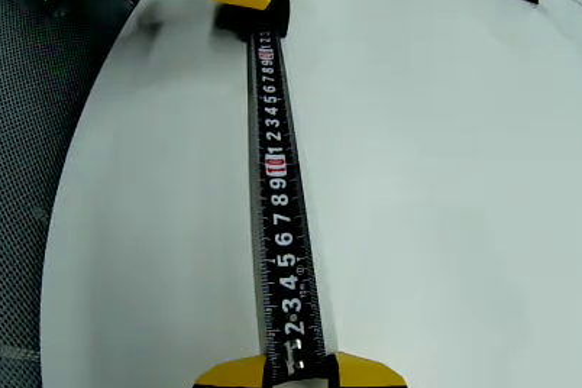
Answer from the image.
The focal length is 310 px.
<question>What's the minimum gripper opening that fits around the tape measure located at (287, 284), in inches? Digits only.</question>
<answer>0.9</answer>
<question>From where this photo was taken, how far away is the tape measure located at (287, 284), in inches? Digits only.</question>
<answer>4.7</answer>
